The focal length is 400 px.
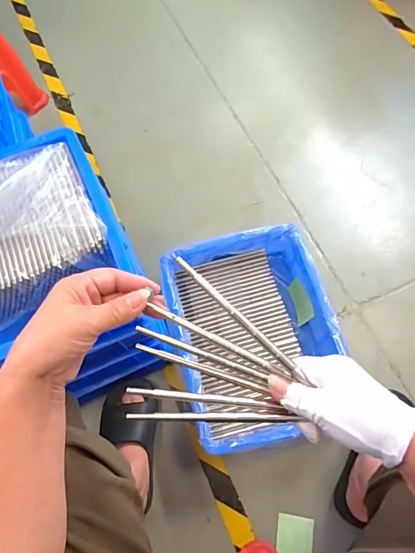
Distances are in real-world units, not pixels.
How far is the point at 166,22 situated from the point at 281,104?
460 millimetres

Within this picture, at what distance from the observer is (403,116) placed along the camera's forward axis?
1.038 meters

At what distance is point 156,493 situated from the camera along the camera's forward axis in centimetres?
77.7

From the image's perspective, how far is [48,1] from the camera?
130.8 centimetres

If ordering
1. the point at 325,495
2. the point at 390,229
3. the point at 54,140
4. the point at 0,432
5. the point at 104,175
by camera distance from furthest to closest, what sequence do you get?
1. the point at 104,175
2. the point at 390,229
3. the point at 325,495
4. the point at 54,140
5. the point at 0,432

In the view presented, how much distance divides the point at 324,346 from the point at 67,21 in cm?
127.3

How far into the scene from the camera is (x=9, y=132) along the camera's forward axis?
0.742 metres

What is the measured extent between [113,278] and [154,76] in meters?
0.995

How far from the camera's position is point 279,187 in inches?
40.21

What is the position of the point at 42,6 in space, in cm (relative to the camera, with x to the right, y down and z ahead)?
(-53.6, -87.7, 130.4)

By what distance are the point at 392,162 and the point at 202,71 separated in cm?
58.5

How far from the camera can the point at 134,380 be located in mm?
809

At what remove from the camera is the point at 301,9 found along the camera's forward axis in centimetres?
112.7

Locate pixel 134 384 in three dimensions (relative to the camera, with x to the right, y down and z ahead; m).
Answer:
(-0.148, 0.217, 0.810)

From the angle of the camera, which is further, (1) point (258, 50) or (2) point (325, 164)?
(1) point (258, 50)

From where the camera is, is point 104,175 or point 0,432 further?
point 104,175

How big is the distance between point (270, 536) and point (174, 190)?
0.787m

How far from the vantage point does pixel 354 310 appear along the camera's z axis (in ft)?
2.952

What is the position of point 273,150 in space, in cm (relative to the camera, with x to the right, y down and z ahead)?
(17.7, -33.8, 107.1)

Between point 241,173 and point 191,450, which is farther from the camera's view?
point 241,173

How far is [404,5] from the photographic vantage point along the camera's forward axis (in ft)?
4.080

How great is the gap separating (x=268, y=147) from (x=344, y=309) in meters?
0.479

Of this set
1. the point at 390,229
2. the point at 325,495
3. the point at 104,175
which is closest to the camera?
the point at 325,495
